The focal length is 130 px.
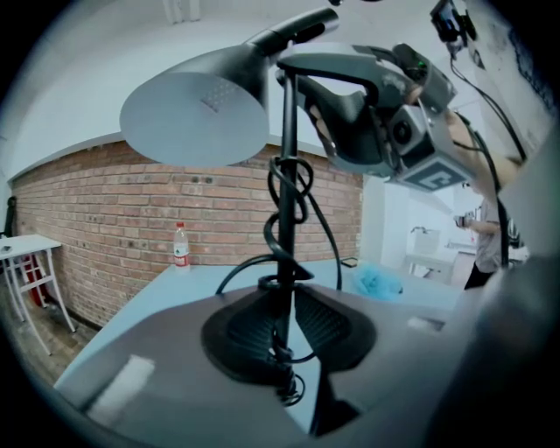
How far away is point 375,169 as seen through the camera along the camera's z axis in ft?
0.37

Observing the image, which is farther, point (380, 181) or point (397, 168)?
point (380, 181)

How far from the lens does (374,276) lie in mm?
456

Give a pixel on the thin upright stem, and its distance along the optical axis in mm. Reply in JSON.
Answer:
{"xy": [285, 280], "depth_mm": 106}

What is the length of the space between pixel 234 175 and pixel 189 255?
1.615 feet

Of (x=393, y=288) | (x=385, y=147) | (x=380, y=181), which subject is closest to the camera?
(x=385, y=147)

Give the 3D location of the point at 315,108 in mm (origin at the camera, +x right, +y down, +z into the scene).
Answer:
(35, -112, 105)

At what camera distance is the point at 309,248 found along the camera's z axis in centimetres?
80.3

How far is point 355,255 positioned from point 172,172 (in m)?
1.32

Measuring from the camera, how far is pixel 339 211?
860mm

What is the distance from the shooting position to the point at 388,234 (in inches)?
29.61

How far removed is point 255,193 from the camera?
0.69 meters

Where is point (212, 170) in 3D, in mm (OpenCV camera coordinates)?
(-355, -265, 615)

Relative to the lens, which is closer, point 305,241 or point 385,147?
point 385,147

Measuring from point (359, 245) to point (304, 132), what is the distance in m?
0.89

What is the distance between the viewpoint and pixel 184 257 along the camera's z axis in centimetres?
50.2

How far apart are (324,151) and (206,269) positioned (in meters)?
0.90

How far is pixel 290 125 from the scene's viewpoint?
0.352 ft
